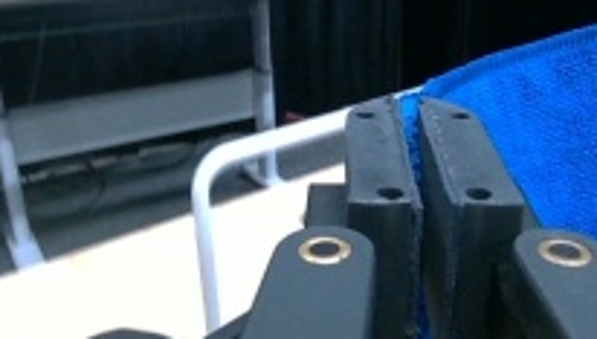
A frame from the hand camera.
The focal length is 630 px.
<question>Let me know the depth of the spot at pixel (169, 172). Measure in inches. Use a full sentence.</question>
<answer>The camera sees the spot at pixel (169, 172) at a depth of 86.0 in.</answer>
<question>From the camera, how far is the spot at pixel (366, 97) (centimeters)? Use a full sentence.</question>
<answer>The estimated depth of the spot at pixel (366, 97) from the camera is 278.5 cm.</answer>
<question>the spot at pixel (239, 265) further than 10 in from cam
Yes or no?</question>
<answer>yes</answer>
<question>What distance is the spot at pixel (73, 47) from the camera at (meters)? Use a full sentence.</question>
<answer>The spot at pixel (73, 47) is at a depth of 2.009 m.</answer>
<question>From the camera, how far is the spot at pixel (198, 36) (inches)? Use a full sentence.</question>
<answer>The estimated depth of the spot at pixel (198, 36) from the camera is 87.5 in.</answer>
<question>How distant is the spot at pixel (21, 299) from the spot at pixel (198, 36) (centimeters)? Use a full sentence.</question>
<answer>Measured point to point, the spot at pixel (198, 36) and the spot at pixel (21, 299) are 181.3 cm apart.</answer>
